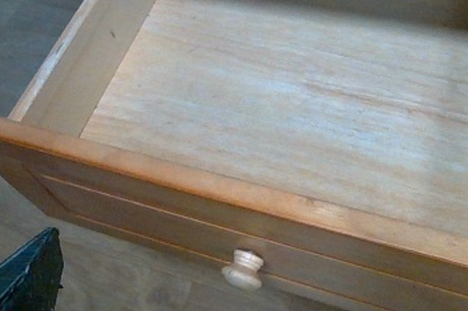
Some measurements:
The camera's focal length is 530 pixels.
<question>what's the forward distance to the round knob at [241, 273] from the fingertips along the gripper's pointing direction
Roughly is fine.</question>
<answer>~15 cm</answer>
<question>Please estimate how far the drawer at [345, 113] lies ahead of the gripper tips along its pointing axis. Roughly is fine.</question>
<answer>~27 cm</answer>
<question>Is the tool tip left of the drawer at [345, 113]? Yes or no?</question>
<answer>yes</answer>
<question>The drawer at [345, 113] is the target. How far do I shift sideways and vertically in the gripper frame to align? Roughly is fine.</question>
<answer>right: 8 cm / down: 12 cm</answer>
